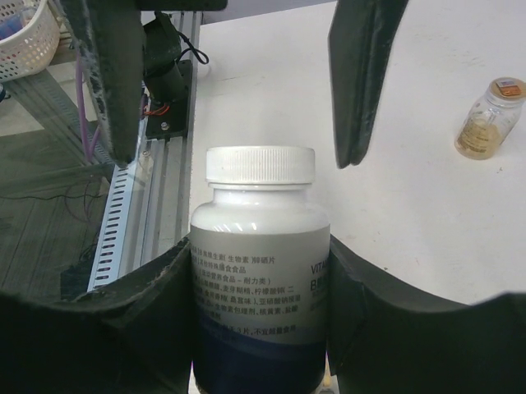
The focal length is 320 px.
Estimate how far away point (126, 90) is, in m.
0.108
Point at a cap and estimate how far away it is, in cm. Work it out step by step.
Position in the image: (231, 164)
Edges: (206, 165), (314, 165)
Apparent size = 314 − 206 = 108 px
Real size ≈ 3.6 cm
Distance = focal length × real size ÷ apparent size = 320 × 3.6 ÷ 108 = 10.7 cm
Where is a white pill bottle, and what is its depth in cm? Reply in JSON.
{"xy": [260, 238], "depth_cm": 9.4}
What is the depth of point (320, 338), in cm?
10.8
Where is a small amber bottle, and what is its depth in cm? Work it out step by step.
Position in the image: (494, 115)
Edges: (474, 105), (510, 131)
Apparent size = √((510 − 474)² + (131 − 105)²) = 44 px
Real size ≈ 5.1 cm
Distance = focal length × real size ÷ apparent size = 320 × 5.1 ÷ 44 = 37.1 cm
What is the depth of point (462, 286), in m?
0.335
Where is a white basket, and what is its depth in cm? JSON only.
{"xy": [28, 51], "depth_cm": 64.0}
